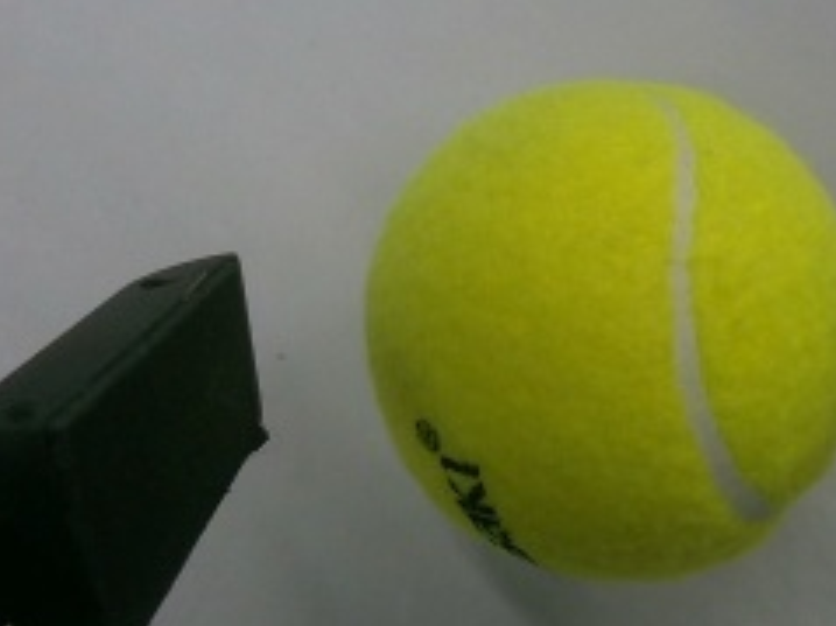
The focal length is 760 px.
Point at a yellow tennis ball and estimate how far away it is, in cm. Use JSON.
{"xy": [613, 319], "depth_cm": 7.7}
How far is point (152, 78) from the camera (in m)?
0.15
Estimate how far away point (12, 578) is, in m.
0.06
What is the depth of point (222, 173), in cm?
14.6
